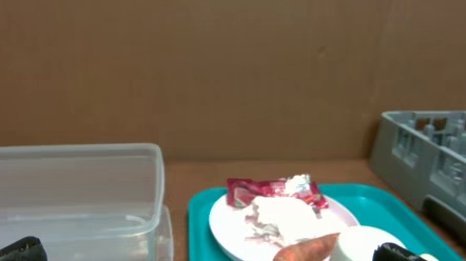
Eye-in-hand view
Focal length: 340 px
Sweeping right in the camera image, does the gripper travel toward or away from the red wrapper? toward
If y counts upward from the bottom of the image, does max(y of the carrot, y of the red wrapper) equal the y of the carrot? no
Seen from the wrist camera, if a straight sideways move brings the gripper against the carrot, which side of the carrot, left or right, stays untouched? right
